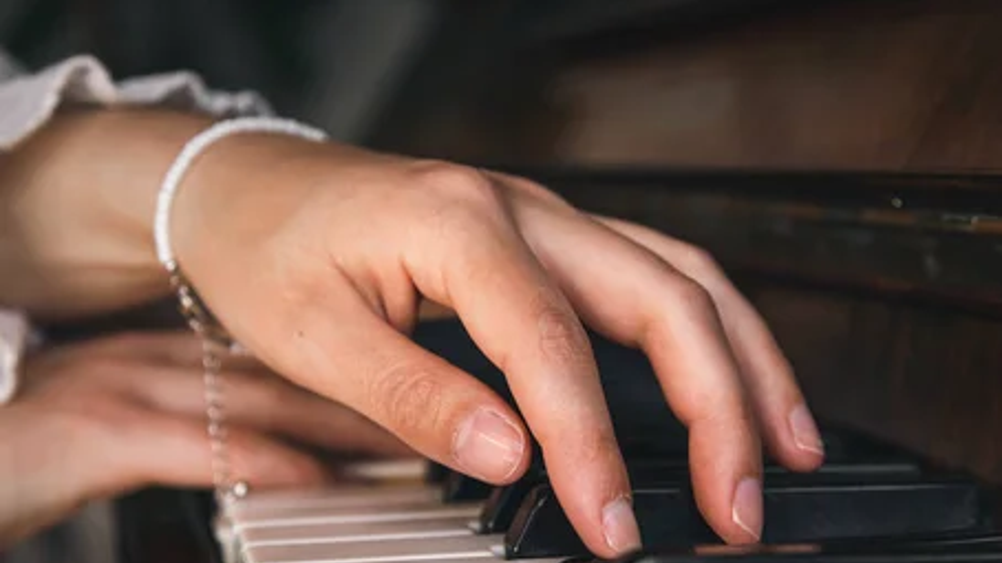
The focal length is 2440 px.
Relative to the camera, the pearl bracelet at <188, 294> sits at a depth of 21.7 inches.
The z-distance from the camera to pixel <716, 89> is 22.8 inches.
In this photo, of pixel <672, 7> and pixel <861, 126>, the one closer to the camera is pixel <861, 126>.
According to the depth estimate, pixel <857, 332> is 20.4 inches from the camera.
